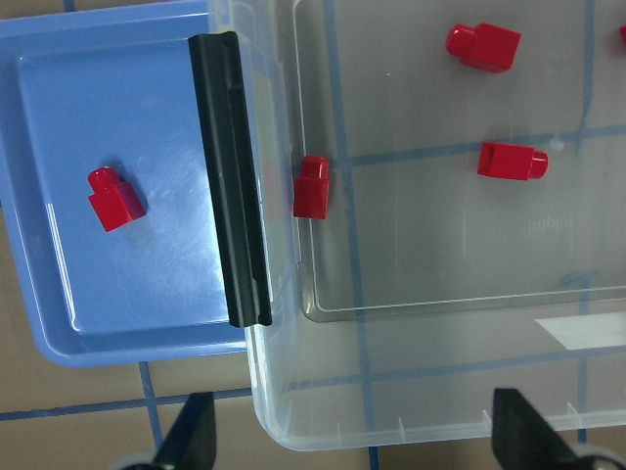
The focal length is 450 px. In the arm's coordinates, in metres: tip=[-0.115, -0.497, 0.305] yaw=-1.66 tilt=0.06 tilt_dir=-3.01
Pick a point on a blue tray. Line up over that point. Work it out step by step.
Blue tray: at (96, 83)
Going straight down, the gripper lands at: (326, 243)
Error right in the picture ≈ -0.214 m
Error up in the picture ≈ 0.158 m
Picture right, in the arm's axes = (cos(yaw), sin(yaw)) = (cos(-1.66), sin(-1.66)) = (-0.089, -0.996)
Picture up, in the arm's axes = (-sin(yaw), cos(yaw)) = (0.996, -0.089)
Move = error right · picture right + error up · picture up = -0.214 · (-0.089, -0.996) + 0.158 · (0.996, -0.089) = (0.176, 0.199) m
Goal = tip + move = (-0.115, -0.497) + (0.176, 0.199) = (0.061, -0.298) m
Distance to move = √(0.176² + 0.199²) = 0.266 m
Already lined up (within 0.02 m)? 0.266 ≥ 0.02, so no
